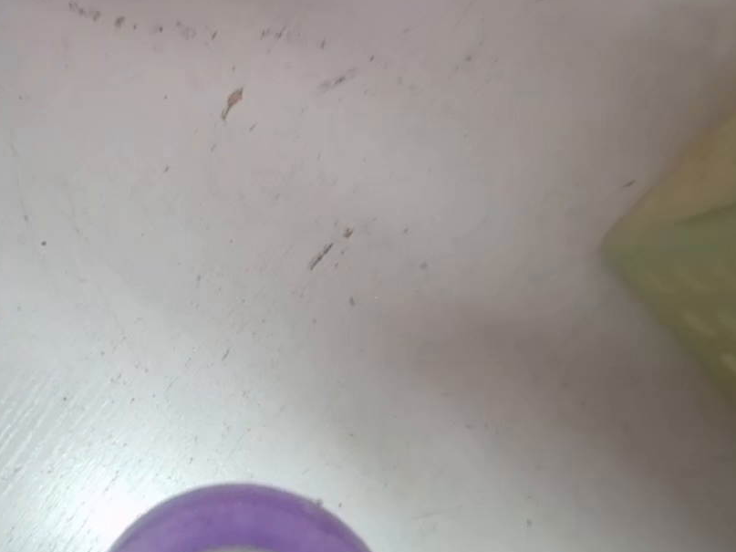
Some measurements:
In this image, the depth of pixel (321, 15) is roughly 20.3 cm.
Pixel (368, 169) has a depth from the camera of 20.1 cm.
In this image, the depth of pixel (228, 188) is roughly 19.5 cm.
